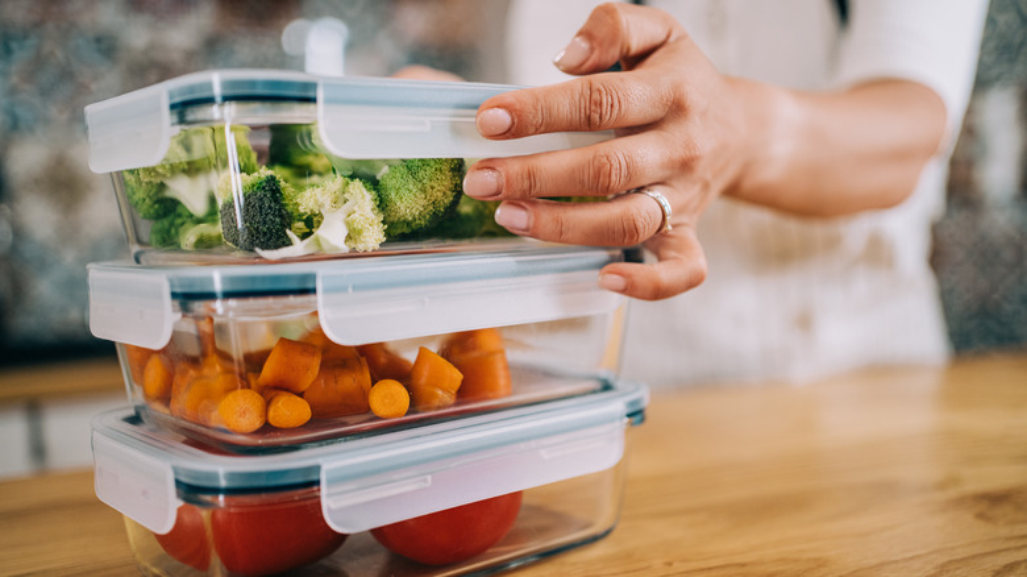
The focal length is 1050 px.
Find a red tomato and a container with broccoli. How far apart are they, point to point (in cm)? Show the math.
Red tomato: at (452, 531), depth ≈ 39.0 cm
Container with broccoli: at (299, 167), depth ≈ 35.8 cm
Offset in the image plane ≈ 14.1 cm
Depth offset = 39.0 − 35.8 = 3.2 cm
Distance = √(offset in the image plane² + depth offset²) = √(14.1² + 3.2²) = 14.5 cm
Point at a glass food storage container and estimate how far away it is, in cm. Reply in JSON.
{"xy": [357, 339], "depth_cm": 36.5}
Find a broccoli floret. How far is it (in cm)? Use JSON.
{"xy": [187, 171], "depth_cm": 36.1}
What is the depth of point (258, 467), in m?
0.345
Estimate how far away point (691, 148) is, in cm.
46.3
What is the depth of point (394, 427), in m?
0.384
